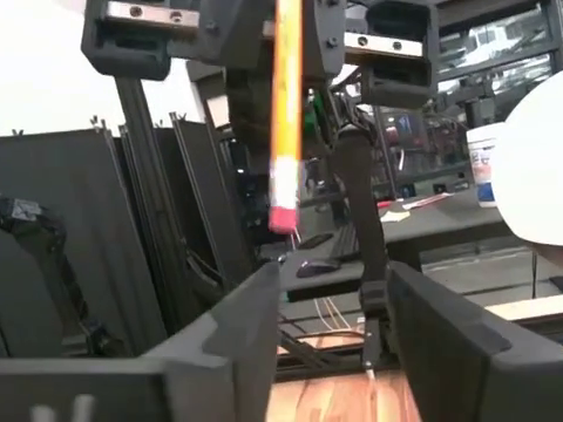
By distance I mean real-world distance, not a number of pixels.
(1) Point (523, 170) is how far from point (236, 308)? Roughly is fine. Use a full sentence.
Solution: A string stretched from point (236, 308) to point (523, 170) would measure 15 inches.
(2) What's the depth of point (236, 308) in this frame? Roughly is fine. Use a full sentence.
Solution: Looking through the camera, point (236, 308) is about 3 inches away.
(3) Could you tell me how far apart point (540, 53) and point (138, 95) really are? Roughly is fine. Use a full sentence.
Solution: In the real scene, point (540, 53) and point (138, 95) are separated by 156 inches, point to point.
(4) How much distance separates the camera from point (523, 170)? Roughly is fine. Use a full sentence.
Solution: The distance from the camera to point (523, 170) is 14 inches.
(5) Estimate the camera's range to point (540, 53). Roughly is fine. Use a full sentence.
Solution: The camera is separated from point (540, 53) by 132 inches.
